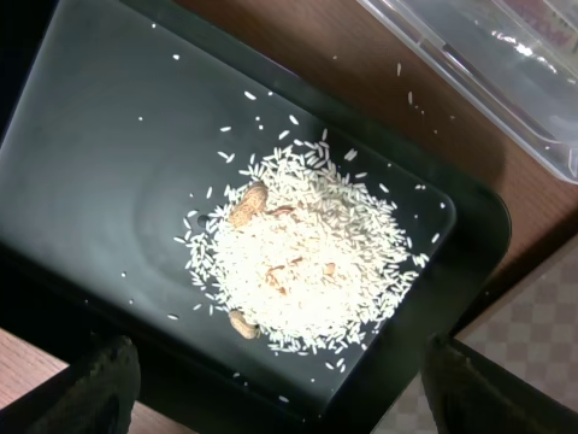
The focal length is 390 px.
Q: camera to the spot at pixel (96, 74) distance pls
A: Close to 211 millimeters.
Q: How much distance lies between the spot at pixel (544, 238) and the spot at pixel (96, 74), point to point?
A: roughly 267 millimeters
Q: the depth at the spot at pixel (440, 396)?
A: 87 millimeters, roughly.
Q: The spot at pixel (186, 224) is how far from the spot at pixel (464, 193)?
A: My estimate is 152 millimeters.
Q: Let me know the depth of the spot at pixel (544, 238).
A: Approximately 225 millimeters.
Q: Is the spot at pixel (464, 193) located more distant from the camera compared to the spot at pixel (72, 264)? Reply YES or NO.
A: NO.
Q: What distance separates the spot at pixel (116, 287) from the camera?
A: I'd say 235 millimeters.
